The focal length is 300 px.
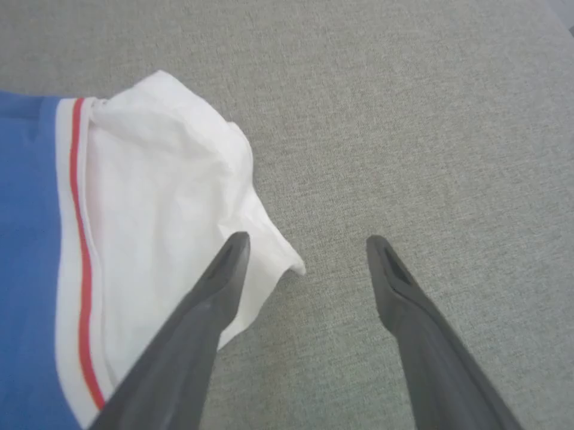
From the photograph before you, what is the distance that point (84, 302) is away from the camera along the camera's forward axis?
125mm

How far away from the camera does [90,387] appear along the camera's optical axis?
0.382 feet

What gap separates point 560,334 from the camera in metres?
0.137

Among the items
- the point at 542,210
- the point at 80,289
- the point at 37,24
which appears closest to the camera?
the point at 80,289

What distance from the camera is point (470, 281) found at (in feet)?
0.458

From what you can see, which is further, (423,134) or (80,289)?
(423,134)

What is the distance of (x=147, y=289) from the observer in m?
0.129

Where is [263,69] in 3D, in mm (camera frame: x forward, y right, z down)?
(169, -13, -84)

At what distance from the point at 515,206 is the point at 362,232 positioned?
8.4 centimetres

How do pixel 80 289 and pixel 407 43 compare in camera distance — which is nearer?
pixel 80 289

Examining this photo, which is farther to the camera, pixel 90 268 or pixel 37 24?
pixel 37 24

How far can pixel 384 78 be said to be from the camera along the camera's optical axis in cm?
16.7

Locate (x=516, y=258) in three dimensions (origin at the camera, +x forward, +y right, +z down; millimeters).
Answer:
(143, 117, 22)

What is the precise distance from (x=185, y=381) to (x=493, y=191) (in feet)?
0.542

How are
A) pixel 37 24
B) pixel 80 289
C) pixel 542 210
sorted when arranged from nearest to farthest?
pixel 80 289 < pixel 542 210 < pixel 37 24

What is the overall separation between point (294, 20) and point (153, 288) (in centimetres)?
17.2

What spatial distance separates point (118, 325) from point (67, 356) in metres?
0.021

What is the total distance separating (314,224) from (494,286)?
0.308 ft

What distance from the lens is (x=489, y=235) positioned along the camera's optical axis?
0.474ft

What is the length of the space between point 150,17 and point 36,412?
205 mm

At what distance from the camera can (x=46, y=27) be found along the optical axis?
6.72 inches

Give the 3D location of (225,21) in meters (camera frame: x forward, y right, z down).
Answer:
(0.174, -0.037, -0.116)

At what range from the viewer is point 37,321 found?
0.121 meters
